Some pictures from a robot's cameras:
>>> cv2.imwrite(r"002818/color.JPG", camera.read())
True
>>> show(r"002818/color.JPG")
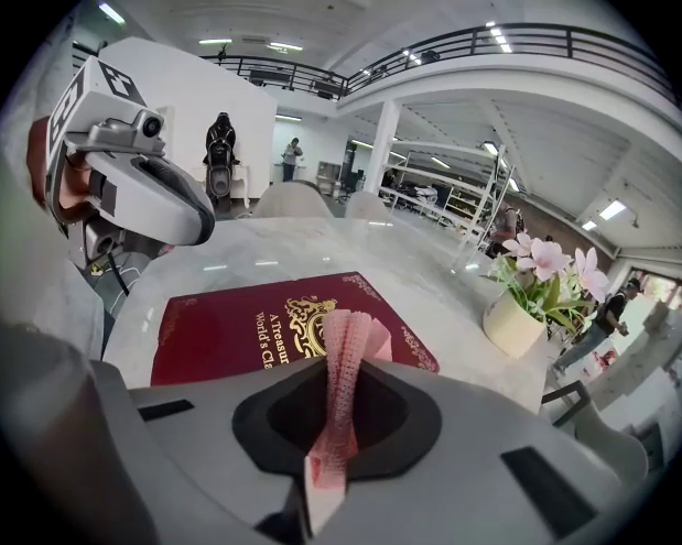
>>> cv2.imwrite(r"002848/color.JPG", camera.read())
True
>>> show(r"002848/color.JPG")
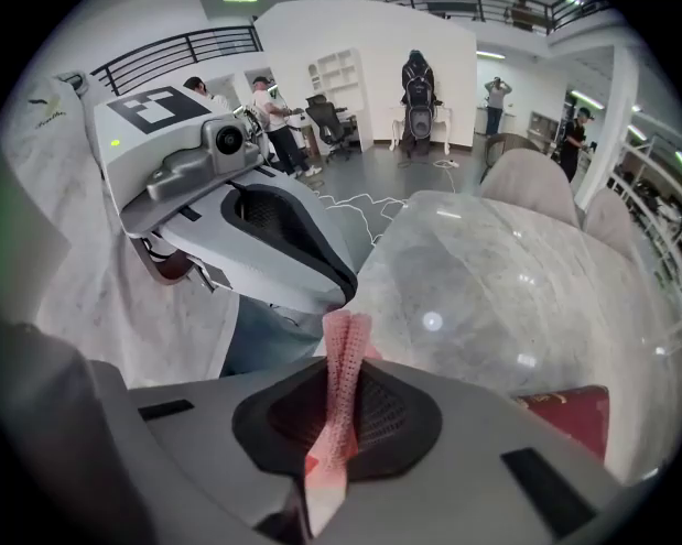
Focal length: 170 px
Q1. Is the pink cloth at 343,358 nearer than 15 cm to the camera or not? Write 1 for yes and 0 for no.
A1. 1

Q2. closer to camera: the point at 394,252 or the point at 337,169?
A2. point at 394,252

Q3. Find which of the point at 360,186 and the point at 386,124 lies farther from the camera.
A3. point at 386,124

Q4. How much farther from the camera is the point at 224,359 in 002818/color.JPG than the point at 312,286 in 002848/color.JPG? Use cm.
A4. 2.4

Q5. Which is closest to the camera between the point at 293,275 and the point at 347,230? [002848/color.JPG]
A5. point at 293,275

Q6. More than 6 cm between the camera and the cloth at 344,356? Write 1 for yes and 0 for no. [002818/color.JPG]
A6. 1

